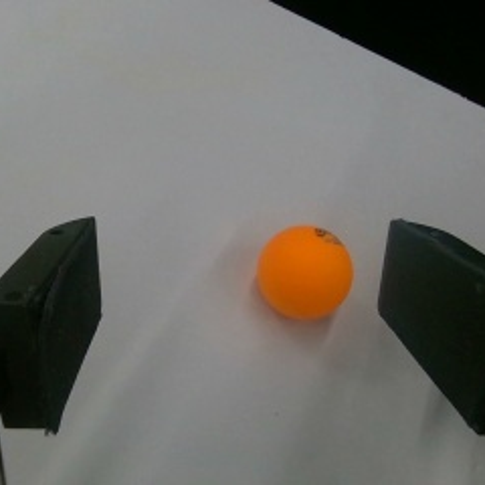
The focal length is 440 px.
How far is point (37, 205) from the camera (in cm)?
20.2
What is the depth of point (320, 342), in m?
0.196
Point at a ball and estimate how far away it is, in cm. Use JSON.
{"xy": [308, 273], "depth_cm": 17.3}
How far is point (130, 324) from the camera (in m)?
0.182
